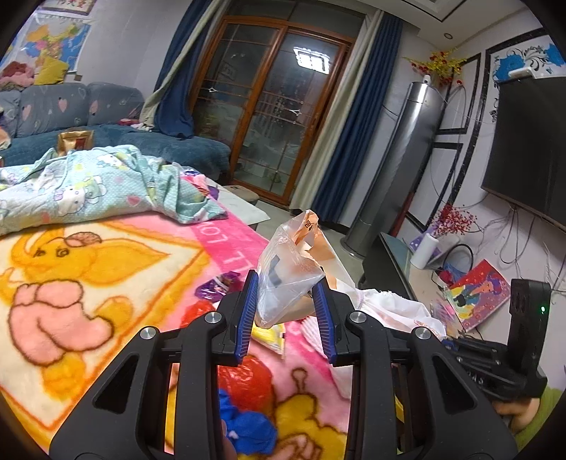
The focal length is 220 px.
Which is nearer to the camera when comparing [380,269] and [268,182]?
[380,269]

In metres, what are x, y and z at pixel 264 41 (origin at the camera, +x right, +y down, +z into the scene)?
(-0.223, -2.198, 1.903)

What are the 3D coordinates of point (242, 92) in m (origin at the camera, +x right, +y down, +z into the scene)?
(-0.473, -1.572, 2.213)

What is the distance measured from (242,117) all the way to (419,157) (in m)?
1.95

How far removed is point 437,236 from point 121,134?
2.62 meters

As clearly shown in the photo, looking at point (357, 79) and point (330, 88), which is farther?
point (330, 88)

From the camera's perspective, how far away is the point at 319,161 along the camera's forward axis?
206.4 centimetres

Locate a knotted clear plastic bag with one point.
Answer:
(283, 280)

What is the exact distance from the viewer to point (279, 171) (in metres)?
2.53

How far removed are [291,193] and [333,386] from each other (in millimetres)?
2292

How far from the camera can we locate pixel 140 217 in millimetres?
397

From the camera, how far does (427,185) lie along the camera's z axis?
1.64 meters

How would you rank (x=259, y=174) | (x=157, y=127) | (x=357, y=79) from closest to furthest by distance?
(x=357, y=79) < (x=157, y=127) < (x=259, y=174)

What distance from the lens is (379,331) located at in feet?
0.21

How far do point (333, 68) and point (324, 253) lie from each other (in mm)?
2608

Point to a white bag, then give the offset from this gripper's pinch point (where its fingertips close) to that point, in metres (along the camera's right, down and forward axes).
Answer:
[396,308], offset (0.092, 0.032, 0.019)

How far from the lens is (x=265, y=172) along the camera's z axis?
257.7cm

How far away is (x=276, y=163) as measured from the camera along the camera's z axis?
8.244ft

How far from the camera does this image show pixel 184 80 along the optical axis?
1.95 metres

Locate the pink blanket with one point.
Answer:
(106, 276)
